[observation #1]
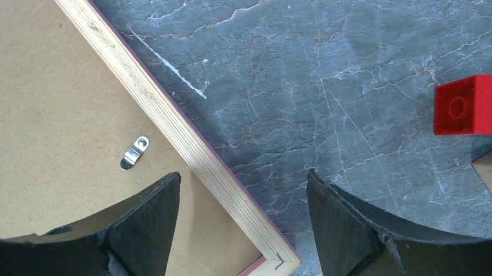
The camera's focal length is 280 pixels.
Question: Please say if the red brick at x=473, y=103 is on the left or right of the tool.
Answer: right

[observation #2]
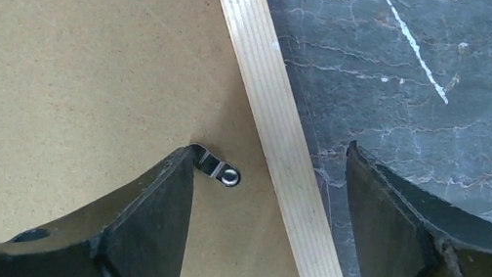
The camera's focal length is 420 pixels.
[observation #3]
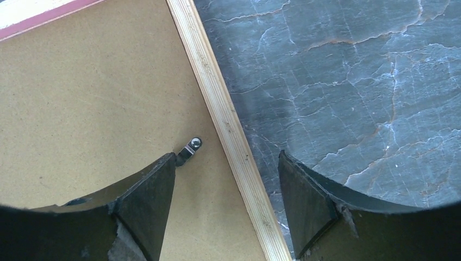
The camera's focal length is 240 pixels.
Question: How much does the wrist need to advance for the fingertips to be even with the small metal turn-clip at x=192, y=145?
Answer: 0.4 inches

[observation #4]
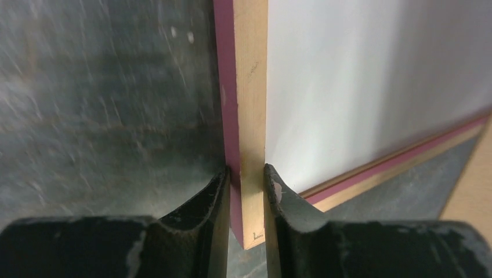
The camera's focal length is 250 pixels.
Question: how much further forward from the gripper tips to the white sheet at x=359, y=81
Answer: 2.5 inches

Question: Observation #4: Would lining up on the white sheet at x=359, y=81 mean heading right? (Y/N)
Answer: Y

